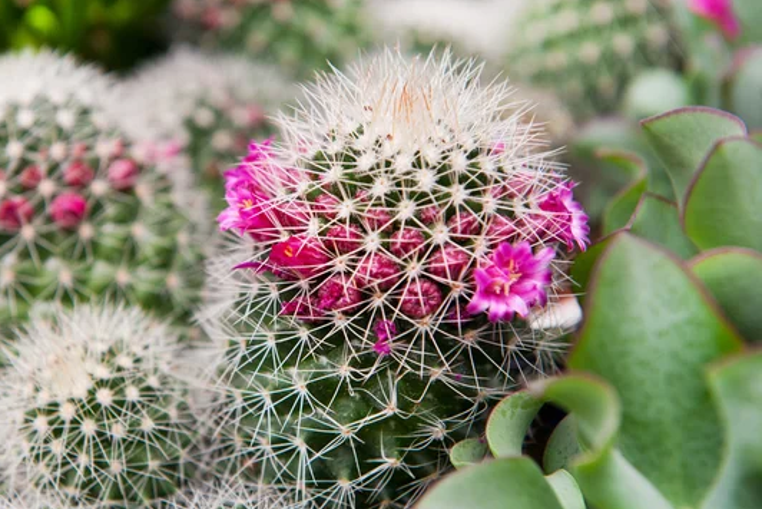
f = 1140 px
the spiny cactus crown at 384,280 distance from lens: 0.210 meters
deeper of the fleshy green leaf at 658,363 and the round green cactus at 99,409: the round green cactus
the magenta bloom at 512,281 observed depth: 0.207 meters
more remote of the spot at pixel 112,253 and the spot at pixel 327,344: the spot at pixel 112,253
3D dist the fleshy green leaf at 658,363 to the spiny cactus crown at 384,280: 0.052 meters
